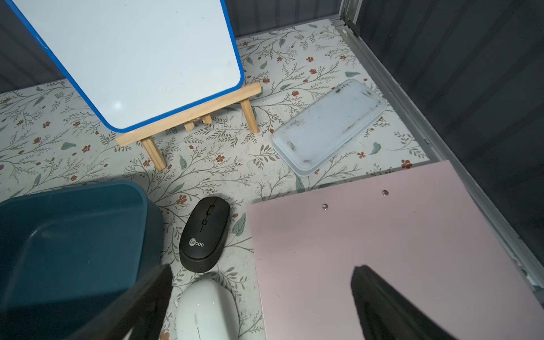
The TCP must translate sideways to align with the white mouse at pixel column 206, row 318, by seven centimetres to the left.
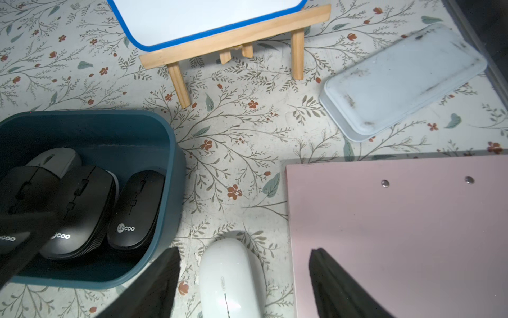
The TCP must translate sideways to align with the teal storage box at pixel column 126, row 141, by eighteen centimetres to the left.
